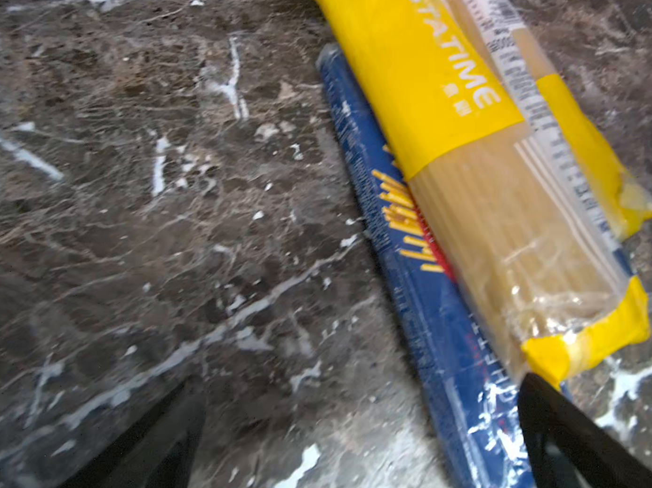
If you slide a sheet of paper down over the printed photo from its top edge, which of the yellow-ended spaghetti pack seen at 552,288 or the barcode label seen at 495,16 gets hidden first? The barcode label
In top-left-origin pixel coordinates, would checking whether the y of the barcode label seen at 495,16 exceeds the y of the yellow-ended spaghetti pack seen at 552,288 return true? No
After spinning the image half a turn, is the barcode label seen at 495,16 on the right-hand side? No
